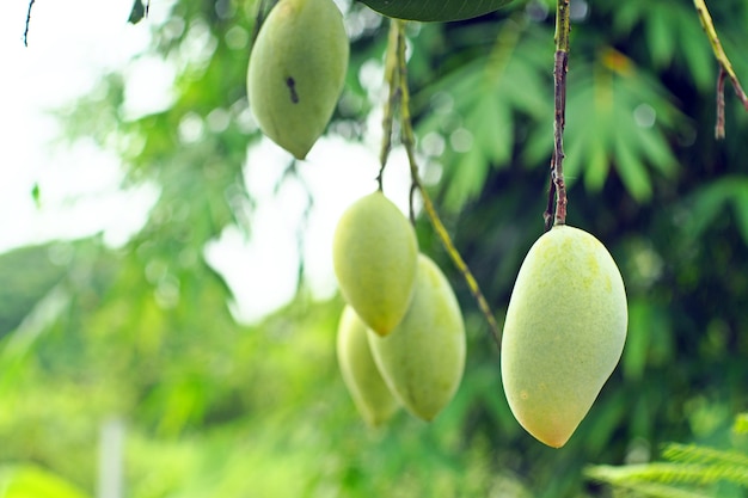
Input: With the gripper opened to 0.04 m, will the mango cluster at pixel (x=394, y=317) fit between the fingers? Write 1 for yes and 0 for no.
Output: 0
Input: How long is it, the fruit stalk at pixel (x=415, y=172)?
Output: 0.24 m
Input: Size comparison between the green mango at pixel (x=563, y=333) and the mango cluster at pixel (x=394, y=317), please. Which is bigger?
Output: the mango cluster
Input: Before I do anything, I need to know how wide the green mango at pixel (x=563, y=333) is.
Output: 0.07 m
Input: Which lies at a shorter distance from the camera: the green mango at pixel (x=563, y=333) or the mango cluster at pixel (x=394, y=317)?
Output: the green mango
